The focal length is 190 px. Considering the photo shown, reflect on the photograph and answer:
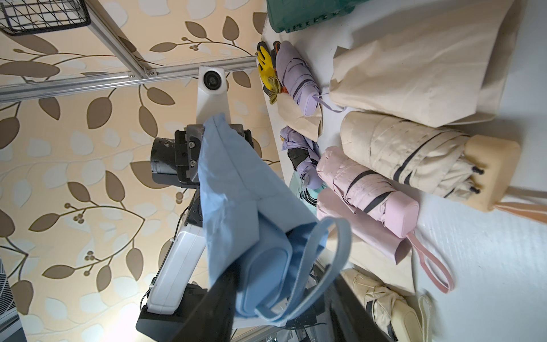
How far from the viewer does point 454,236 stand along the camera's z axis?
7.55 inches

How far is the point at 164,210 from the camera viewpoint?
29.74 inches

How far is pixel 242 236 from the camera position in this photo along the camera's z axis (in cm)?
8.7

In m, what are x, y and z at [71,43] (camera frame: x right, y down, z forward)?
(-0.558, -0.312, 0.516)

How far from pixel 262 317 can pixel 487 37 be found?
0.210 meters

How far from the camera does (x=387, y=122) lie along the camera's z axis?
0.202 meters

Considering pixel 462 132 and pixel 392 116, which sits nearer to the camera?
pixel 462 132

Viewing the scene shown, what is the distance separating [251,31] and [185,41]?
21.4 centimetres

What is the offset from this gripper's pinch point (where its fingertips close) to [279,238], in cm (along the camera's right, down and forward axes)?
(0.0, -2.1, -0.8)

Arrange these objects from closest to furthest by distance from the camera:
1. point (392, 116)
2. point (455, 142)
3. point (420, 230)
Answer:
point (455, 142)
point (392, 116)
point (420, 230)

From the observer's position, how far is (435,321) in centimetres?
23.7

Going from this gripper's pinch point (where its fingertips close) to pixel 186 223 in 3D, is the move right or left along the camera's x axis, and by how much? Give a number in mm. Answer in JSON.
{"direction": "left", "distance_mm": 167}

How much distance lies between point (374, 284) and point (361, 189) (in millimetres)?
161

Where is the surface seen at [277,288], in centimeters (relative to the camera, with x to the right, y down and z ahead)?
(0.0, 5.5, 9.4)

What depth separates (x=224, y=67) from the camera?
774 mm

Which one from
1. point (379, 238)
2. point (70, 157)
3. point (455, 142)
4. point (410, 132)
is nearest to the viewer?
point (455, 142)

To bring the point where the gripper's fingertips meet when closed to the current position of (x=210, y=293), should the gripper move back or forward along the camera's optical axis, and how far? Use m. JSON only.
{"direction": "back", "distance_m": 0.022}

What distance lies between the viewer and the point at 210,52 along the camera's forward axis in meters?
0.695

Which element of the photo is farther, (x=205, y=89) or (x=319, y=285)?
(x=205, y=89)

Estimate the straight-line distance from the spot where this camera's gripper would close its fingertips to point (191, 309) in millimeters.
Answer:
397

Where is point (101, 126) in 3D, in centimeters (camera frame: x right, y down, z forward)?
(-65.0, -14.1, 70.2)

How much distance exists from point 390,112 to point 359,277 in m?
0.280

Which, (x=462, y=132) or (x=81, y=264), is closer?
(x=462, y=132)

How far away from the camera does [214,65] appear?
762 mm

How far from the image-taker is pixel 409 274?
9.96 inches

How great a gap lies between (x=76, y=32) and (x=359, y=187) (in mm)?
746

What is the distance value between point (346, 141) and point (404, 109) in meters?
0.084
